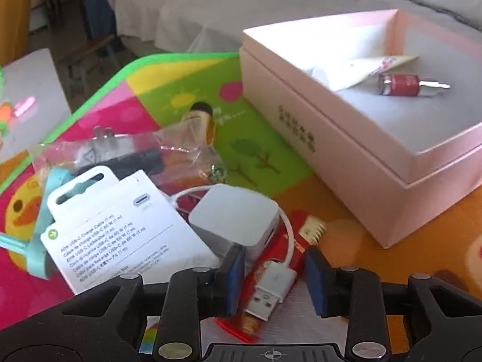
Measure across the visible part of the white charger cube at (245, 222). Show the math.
Physical size ≈ 4.3 cm
Edge pixels: (205, 193), (268, 239)
Size in pixels = sqrt((268 - 205)^2 + (239 - 193)^2) = 78 px
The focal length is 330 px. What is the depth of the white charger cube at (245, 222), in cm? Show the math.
Depth = focal length * physical size / size in pixels = 330 * 4.3 / 78 = 18.2 cm
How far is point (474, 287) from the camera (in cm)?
15.3
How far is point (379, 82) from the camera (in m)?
0.30
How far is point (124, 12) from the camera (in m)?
1.39
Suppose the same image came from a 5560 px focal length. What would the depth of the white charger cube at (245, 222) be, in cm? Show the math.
Depth = focal length * physical size / size in pixels = 5560 * 4.3 / 78 = 306.5 cm
